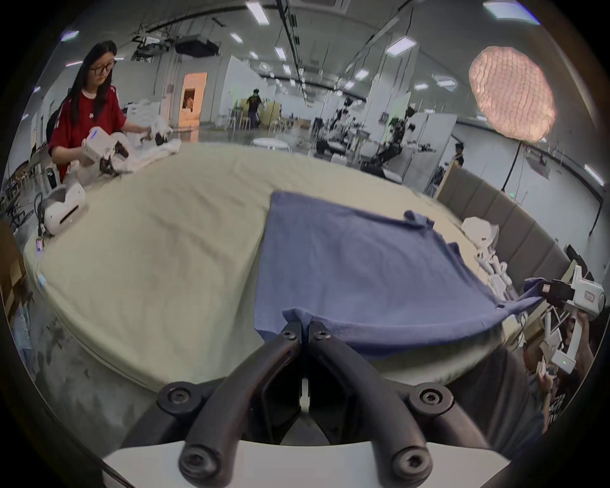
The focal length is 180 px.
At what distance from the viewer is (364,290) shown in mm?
283

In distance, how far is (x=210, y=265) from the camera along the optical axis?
250 millimetres

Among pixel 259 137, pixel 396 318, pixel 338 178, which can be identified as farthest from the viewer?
pixel 259 137

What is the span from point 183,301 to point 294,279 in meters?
0.163

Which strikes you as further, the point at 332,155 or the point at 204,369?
the point at 332,155

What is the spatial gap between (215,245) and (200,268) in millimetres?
55

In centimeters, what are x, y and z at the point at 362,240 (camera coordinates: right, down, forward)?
(13.0, -0.9, 40.1)

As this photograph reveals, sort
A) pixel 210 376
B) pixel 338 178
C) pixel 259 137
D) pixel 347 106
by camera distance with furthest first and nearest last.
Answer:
pixel 259 137 > pixel 347 106 > pixel 338 178 > pixel 210 376

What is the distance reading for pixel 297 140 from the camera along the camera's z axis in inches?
190.49

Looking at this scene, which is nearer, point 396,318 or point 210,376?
point 210,376

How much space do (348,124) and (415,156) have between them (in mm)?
1630

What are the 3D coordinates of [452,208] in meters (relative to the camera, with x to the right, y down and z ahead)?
(1.077, -0.261, 1.010)

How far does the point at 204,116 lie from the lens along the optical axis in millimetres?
4827

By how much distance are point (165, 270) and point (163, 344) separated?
0.118m

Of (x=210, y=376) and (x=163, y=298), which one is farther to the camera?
(x=163, y=298)

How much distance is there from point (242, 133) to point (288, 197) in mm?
5490

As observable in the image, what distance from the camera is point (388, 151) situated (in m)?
2.444

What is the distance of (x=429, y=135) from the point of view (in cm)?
240.7

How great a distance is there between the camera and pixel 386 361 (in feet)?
0.620

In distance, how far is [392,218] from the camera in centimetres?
53.4

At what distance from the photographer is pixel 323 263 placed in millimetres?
310

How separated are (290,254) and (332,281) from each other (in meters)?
0.083

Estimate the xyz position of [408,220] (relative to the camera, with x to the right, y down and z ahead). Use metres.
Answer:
(0.376, -0.089, 0.587)
